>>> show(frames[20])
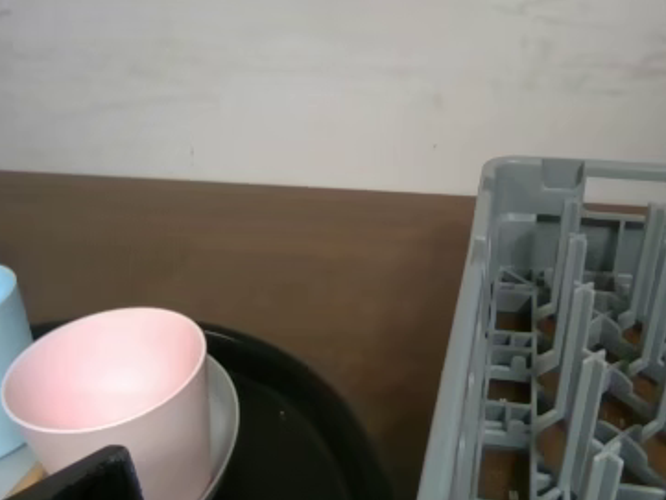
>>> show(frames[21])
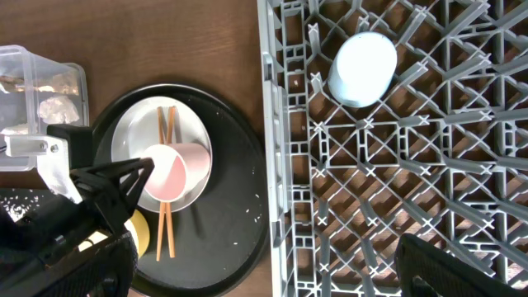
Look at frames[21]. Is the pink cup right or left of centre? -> left
